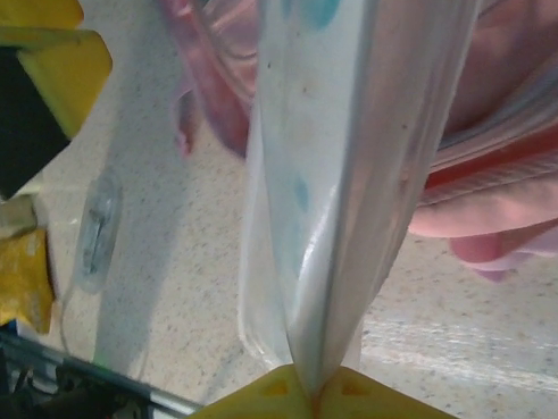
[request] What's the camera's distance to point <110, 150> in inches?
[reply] 18.4
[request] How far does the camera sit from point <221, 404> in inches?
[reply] 2.9
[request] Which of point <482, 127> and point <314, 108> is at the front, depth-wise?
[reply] point <314, 108>
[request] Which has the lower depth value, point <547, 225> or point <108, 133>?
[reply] point <547, 225>
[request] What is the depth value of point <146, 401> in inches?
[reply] 18.7
